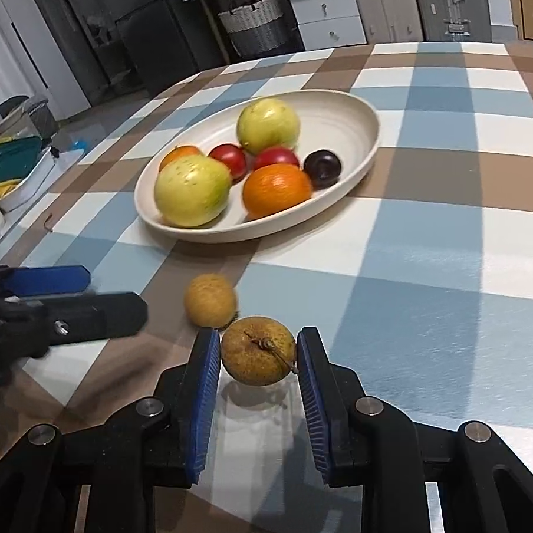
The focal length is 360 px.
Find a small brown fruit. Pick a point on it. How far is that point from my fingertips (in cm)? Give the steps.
Where the fingertips would meet: pixel (259, 351), depth ≈ 12.9 cm
Small brown fruit: pixel (210, 299), depth ≈ 17.4 cm
Forward = object depth − fingertip depth = 17.4 − 12.9 = 4.5 cm
Right of the fingertips ≈ -2.3 cm
Down from the fingertips ≈ -1.3 cm
Total distance = √(forward² + right² + down²) = √(4.5² + (-2.3)² + (-1.3)²) = 5.2 cm
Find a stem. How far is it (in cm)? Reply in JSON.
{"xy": [268, 344], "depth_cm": 11.7}
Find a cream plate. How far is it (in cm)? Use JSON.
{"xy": [357, 119], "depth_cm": 27.1}
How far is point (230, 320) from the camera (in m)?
0.180
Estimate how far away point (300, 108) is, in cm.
31.7
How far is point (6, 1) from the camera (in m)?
2.092
